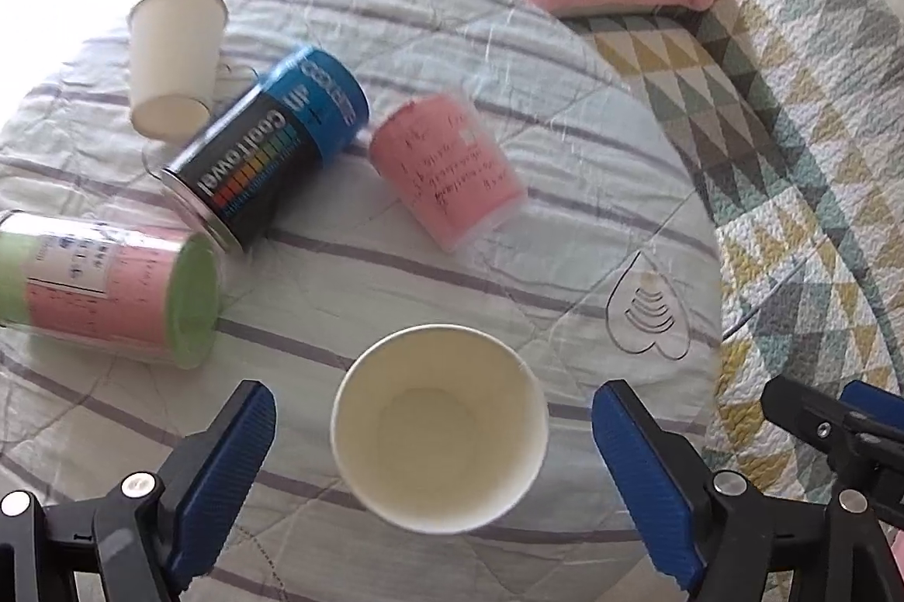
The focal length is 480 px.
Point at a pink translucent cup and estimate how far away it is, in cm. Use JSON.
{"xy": [445, 170], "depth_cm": 23.1}
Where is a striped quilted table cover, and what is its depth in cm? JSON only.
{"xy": [518, 73], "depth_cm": 33.4}
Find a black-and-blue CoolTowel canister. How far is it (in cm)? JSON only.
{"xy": [270, 147], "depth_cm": 22.2}
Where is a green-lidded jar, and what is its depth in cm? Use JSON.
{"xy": [103, 286], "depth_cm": 17.4}
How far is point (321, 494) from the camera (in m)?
0.212
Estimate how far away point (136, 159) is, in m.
0.266
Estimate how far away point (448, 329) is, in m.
0.165
